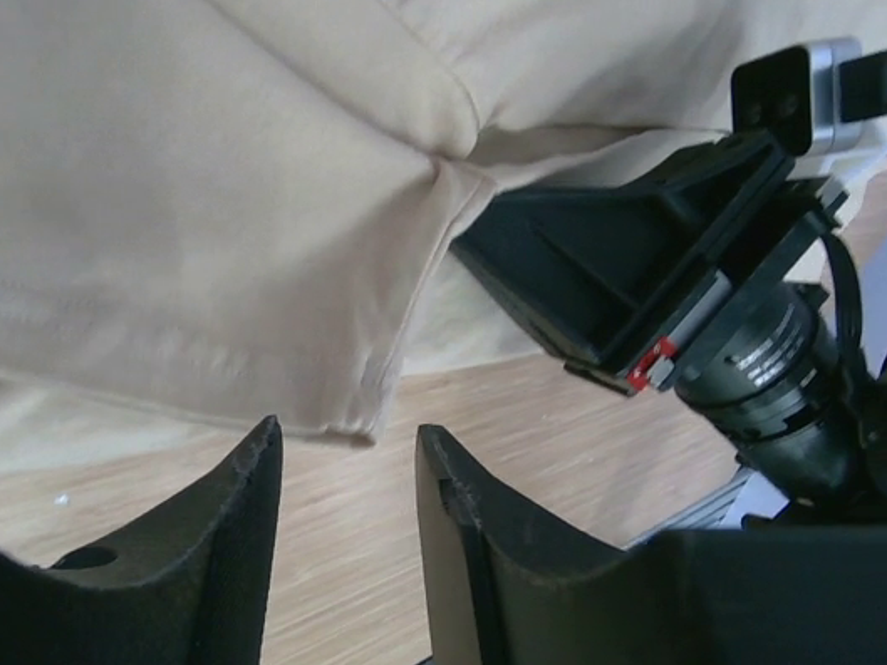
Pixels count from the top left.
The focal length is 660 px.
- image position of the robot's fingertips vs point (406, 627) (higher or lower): higher
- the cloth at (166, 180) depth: 17 centimeters
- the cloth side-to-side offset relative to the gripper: 5 centimeters left
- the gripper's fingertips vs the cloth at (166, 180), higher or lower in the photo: lower
